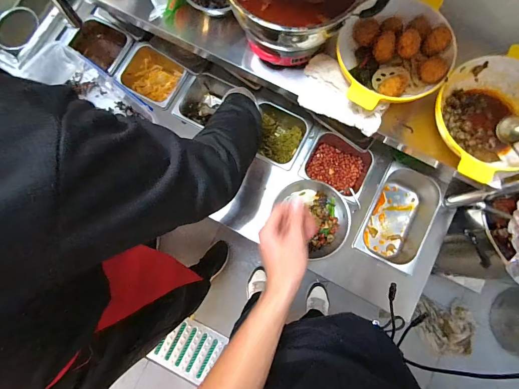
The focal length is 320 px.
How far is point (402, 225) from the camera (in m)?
0.80
